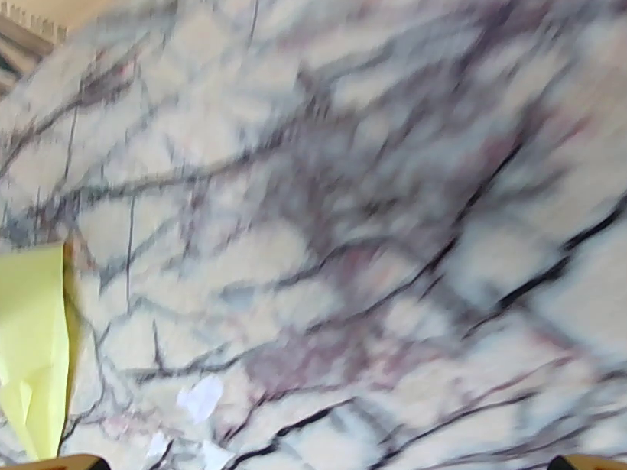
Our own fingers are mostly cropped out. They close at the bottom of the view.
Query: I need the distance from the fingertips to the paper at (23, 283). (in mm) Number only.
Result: 398
